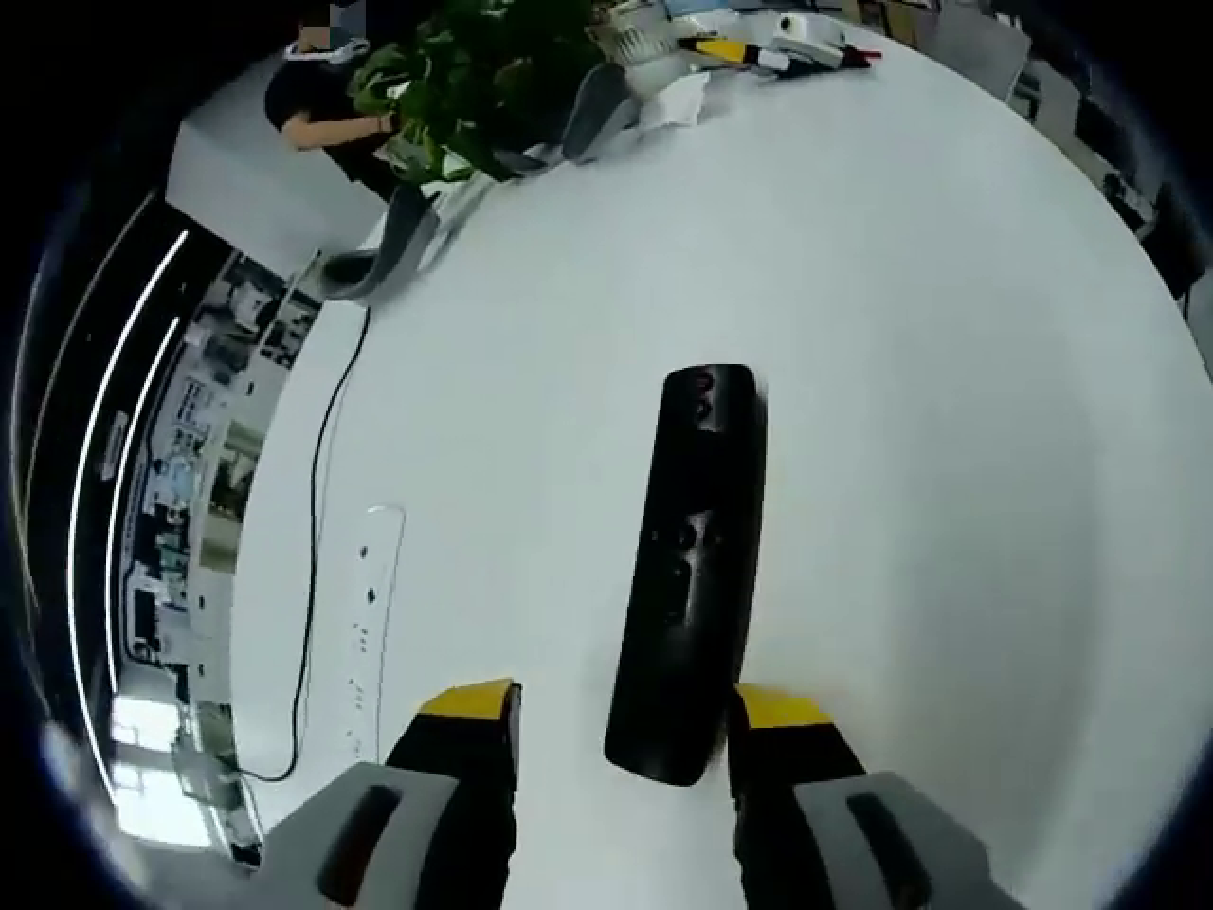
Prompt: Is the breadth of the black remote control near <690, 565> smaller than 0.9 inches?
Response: No.

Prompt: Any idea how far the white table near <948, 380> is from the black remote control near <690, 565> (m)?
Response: Just about 0.129 meters.

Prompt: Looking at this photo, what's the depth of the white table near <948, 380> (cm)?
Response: That's 11.8 centimeters.

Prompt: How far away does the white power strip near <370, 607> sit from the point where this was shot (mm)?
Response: 223 millimeters or so.

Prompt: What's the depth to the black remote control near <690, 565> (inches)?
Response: I'd estimate 5.0 inches.

